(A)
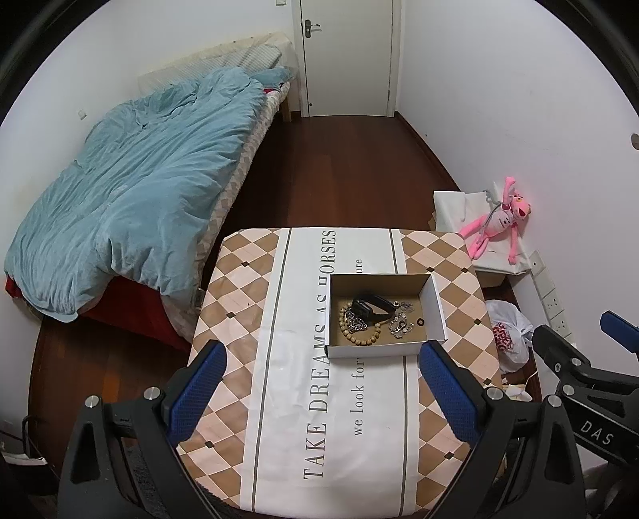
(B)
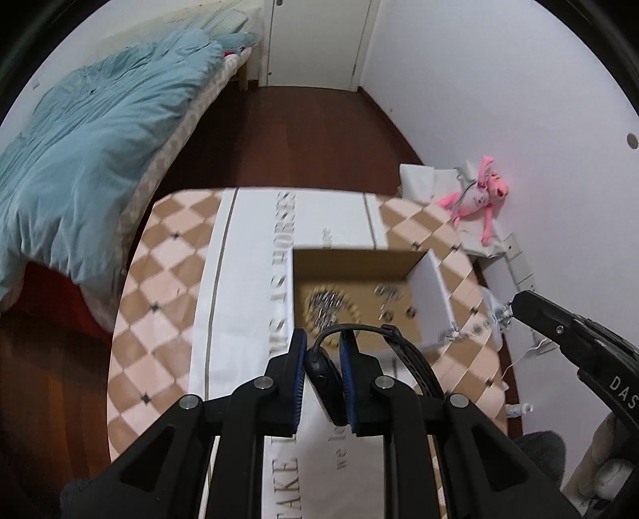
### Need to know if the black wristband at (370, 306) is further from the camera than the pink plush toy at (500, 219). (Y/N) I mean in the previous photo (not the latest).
N

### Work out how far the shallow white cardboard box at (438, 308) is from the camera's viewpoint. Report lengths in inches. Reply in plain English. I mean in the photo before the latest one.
The camera is 13.9in from the shallow white cardboard box at (438, 308).

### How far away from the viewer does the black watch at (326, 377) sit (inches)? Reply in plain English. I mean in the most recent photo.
Around 4.0in.

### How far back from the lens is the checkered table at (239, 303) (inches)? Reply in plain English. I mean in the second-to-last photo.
17.6in.

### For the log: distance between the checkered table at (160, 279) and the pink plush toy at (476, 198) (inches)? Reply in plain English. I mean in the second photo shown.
Around 37.6in.

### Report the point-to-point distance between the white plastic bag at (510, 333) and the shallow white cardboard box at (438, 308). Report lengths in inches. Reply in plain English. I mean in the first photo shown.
roughly 21.2in

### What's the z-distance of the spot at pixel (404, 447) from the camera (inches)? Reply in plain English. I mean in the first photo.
I'd say 11.3in.

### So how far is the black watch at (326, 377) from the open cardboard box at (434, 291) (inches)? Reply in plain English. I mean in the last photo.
They're about 9.0in apart.

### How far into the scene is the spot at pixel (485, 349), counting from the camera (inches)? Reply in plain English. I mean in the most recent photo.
About 12.0in.

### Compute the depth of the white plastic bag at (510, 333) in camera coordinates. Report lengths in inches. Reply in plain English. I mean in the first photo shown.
Looks like 24.3in.

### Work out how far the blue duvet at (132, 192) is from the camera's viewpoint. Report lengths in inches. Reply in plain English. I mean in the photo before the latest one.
Maybe 16.4in.

